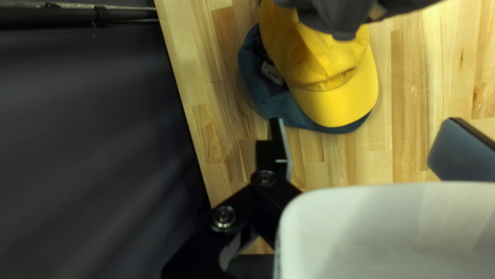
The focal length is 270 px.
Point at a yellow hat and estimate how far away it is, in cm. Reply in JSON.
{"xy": [325, 65], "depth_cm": 42.0}
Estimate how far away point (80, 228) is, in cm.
42.6
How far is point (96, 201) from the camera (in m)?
0.46
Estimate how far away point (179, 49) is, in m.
0.56
